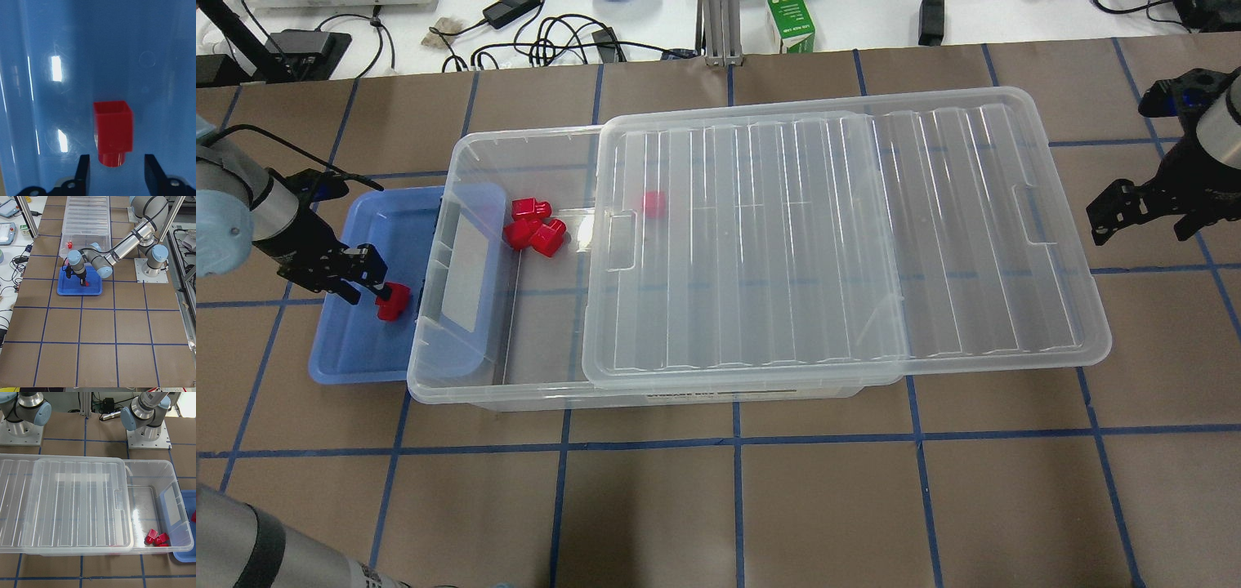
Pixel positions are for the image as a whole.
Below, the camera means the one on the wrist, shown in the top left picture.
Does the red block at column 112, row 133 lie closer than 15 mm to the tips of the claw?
Nope
